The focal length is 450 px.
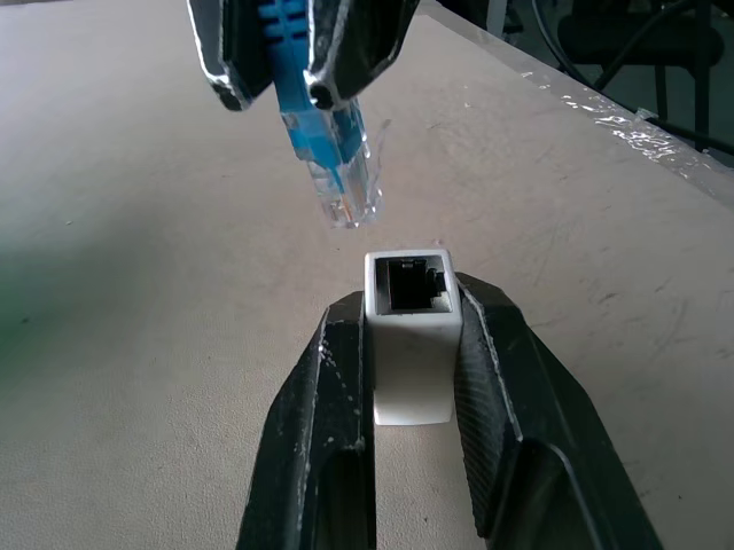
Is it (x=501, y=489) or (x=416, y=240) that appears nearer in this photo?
(x=501, y=489)

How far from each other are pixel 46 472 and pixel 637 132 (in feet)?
0.77

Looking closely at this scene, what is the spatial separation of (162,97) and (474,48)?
0.625 feet

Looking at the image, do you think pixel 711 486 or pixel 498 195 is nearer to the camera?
pixel 711 486

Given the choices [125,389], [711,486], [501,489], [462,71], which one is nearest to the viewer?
[501,489]

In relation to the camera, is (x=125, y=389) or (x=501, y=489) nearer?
(x=501, y=489)

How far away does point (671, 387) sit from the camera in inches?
4.11

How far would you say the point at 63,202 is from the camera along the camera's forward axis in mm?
177

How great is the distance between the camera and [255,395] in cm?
10.9

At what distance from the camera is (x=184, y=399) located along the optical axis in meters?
0.11

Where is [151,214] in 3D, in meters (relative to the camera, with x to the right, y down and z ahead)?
(-0.081, -0.023, 0.167)

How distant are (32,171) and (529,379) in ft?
0.74

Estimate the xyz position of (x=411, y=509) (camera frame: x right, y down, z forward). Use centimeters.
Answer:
(0.8, 4.5, 8.6)

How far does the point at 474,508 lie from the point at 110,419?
0.280ft

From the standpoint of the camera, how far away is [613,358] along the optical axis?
0.11 m

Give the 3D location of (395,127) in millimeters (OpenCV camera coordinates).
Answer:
(13, -69, 210)

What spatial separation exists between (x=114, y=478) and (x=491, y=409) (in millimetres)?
83

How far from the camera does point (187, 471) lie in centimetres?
9.7

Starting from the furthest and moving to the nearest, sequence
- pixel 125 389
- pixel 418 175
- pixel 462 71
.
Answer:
pixel 462 71 > pixel 418 175 > pixel 125 389

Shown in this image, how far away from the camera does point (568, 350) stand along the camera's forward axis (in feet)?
0.37

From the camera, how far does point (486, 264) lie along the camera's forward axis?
0.455ft

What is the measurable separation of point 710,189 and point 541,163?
59 mm

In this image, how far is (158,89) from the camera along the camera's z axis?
26.0 cm
